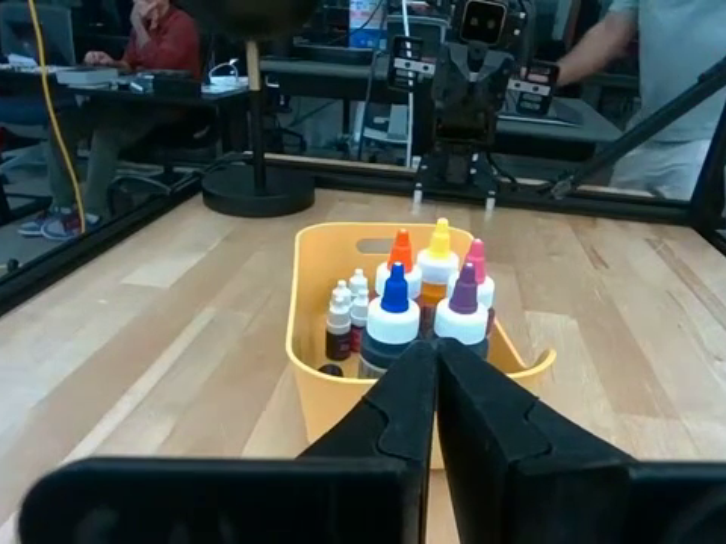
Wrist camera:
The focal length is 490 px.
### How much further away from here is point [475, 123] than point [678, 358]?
11.3 inches behind.

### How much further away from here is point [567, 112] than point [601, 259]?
26.1 inches behind.

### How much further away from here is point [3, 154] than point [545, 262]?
100.5 inches behind.

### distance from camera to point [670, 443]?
I'd estimate 12.1 inches.

